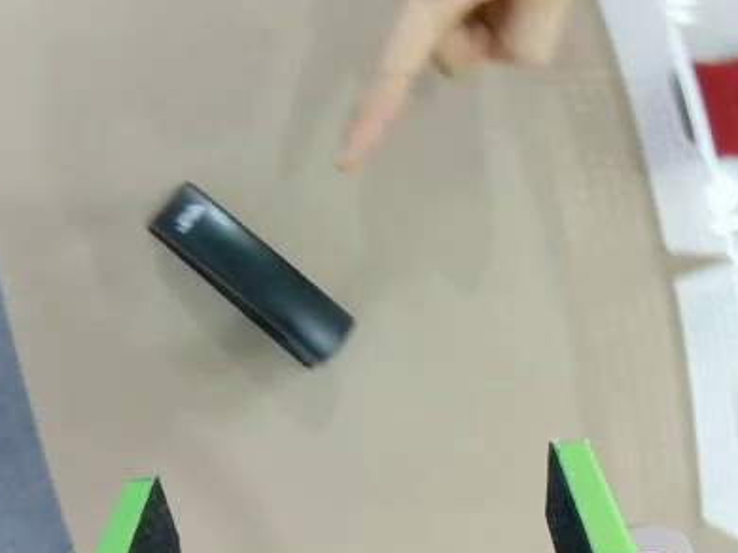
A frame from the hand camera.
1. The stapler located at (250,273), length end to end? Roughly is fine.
Around 11 cm.
